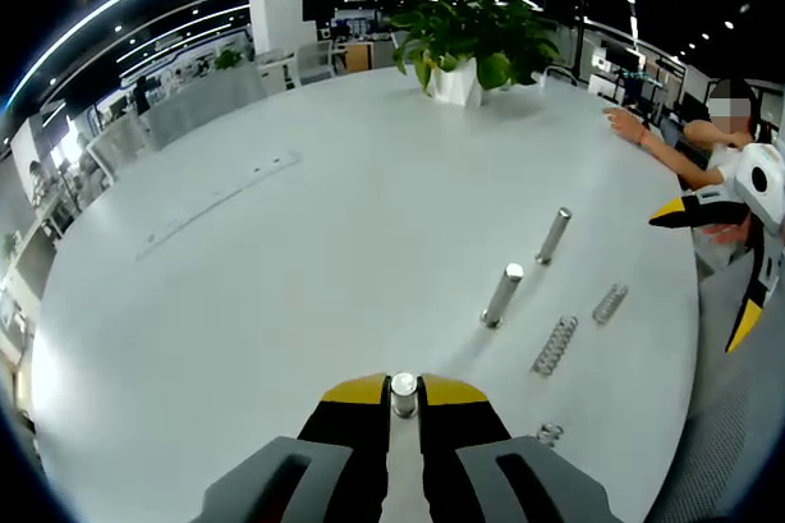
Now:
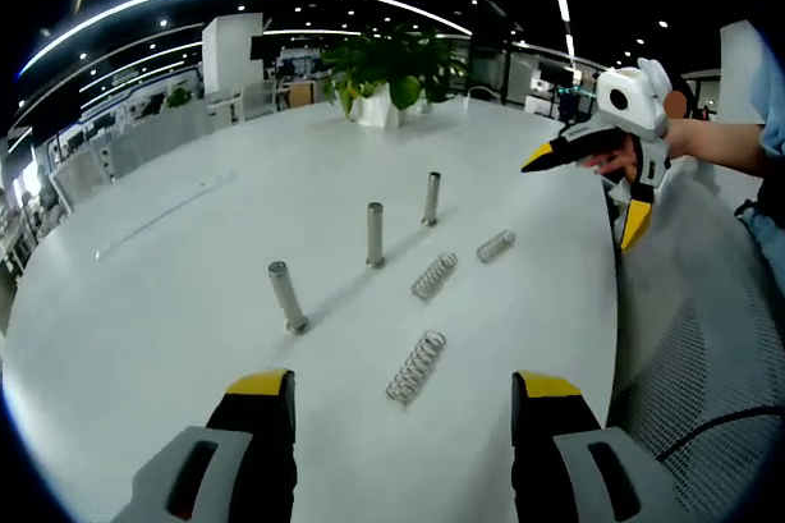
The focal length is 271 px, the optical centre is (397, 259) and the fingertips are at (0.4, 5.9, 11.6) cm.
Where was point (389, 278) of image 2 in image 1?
[505, 341]
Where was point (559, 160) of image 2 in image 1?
[686, 221]
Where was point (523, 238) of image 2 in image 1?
[633, 292]
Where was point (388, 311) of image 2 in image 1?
[510, 388]
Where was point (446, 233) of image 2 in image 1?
[562, 275]
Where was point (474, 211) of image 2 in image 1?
[585, 245]
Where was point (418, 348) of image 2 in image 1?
[539, 436]
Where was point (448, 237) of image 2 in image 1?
[564, 281]
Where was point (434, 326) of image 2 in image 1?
[553, 410]
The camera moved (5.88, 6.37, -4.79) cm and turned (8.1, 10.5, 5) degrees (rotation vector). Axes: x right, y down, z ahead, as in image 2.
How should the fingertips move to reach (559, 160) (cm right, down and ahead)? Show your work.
Same point in image 1: (686, 221)
Lens distortion: too large to triangulate
Depth by eye ~ 23.0 cm
Right of the camera ~ 16.7 cm
Down from the camera ~ -10.2 cm
From the fingertips = (right, down, depth) - fingertips = (16.7, -10.2, 23.0) - (0.4, 5.9, 11.6) = (16.3, -16.1, 11.4) cm
Between the fingers? no
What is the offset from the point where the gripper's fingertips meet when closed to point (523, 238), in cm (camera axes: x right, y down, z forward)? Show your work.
Same point in image 1: (633, 292)
Lens distortion: noticeable, but triangulation still works here
With the camera's turn undone = (633, 292) rotated by (-8.1, -10.5, -5) degrees = (564, 308)
Parallax in y = 308 - 238 = 70 px
Pixels from centre = 308 - 259 = 49 px
Depth = (focal length * move down - pixels from centre * move ahead) / parallax = (271 * 6.37 - 49 * (-4.79)) / 70 = (1726.27 - (-234.71)) / 70 = 1960.98 / 70 = 28.0 cm
Right of the camera ~ 14.1 cm
Down from the camera ~ -2.3 cm
From the fingertips = (right, down, depth) - fingertips = (14.1, -2.3, 28.0) - (0.4, 5.9, 11.6) = (13.7, -8.2, 16.4) cm
Between the fingers? no
